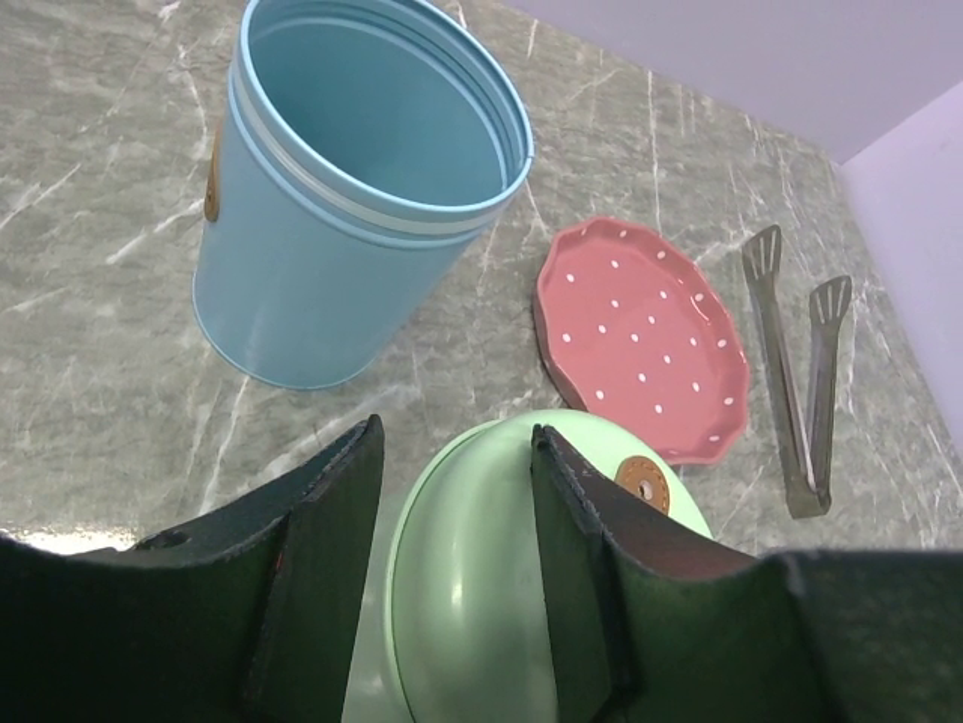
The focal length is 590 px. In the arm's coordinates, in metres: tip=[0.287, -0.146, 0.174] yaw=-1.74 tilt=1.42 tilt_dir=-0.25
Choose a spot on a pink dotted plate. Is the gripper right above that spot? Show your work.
Pink dotted plate: at (640, 347)
Where the gripper would land: (295, 550)
Offset right in the image ≈ 0.219 m
Offset up in the image ≈ 0.168 m
Image right, in the arm's axes = (cos(yaw), sin(yaw)) = (cos(-1.74), sin(-1.74)) = (-0.168, -0.986)
Image up, in the arm's axes = (-sin(yaw), cos(yaw)) = (0.986, -0.168)
Move = offset right × image right + offset up × image up = 0.219 × (-0.168, -0.986) + 0.168 × (0.986, -0.168) = (0.129, -0.244) m
New position = tip + move = (0.287, -0.146) + (0.129, -0.244) = (0.416, -0.390) m
Length of the move = √(0.129² + (-0.244)²) = 0.276 m
Lined up (within 0.02 m)? 0.276 ≥ 0.02, so no
